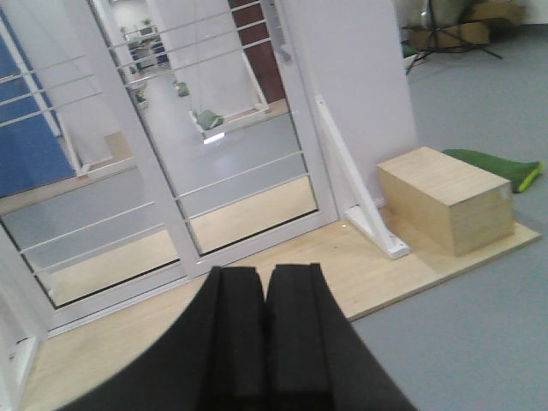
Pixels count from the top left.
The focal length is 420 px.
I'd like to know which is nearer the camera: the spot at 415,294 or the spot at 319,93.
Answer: the spot at 415,294
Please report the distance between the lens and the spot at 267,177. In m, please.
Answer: approx. 1.7 m
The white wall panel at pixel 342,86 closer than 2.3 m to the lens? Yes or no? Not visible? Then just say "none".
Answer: yes
